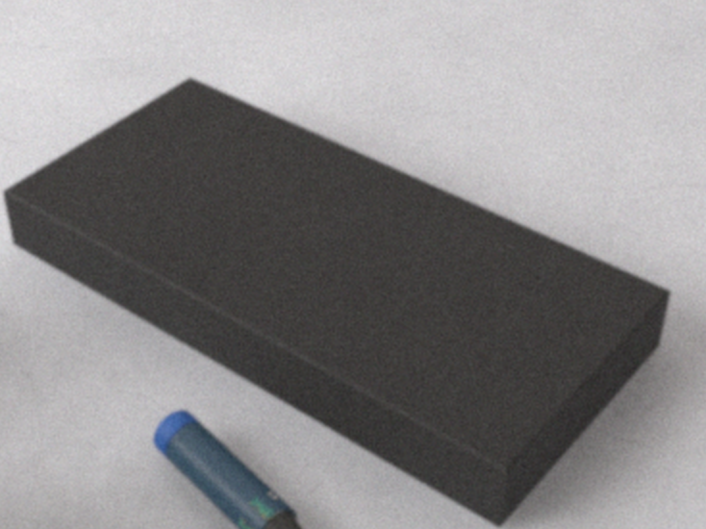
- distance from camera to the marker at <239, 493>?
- 16.7 inches
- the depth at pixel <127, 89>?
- 25.3 inches
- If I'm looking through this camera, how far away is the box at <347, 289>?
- 19.0 inches
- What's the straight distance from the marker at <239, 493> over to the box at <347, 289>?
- 3.7 inches
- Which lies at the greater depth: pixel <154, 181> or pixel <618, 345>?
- pixel <154, 181>
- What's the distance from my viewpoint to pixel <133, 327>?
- 20.1 inches
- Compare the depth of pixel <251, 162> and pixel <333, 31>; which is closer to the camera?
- pixel <251, 162>
